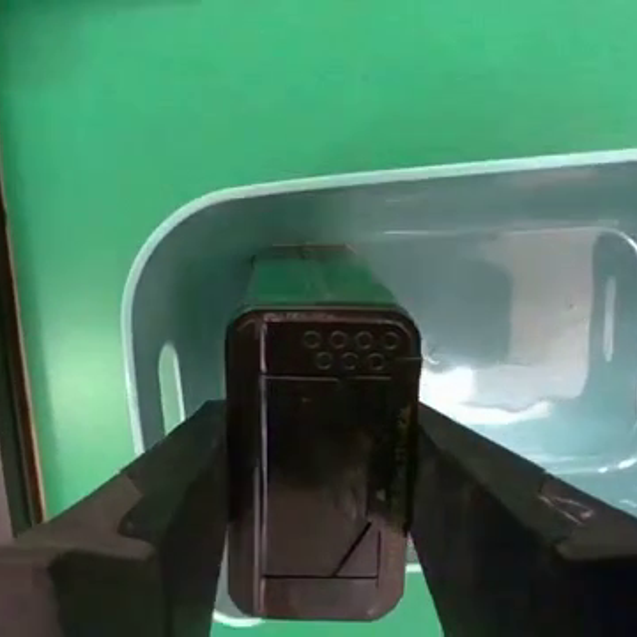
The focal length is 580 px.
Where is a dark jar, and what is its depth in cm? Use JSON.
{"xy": [322, 450], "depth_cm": 9.2}
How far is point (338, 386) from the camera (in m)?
0.089
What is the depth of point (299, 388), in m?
0.090
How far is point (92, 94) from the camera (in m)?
0.181
